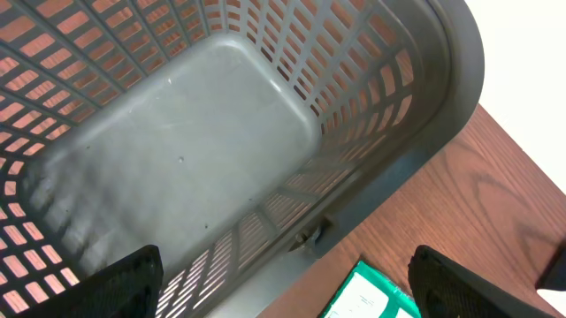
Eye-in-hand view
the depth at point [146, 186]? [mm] 393
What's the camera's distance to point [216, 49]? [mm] 429
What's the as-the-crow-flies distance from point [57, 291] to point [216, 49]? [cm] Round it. 36
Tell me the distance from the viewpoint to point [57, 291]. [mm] 316
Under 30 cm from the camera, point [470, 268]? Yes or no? no
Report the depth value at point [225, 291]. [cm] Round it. 15
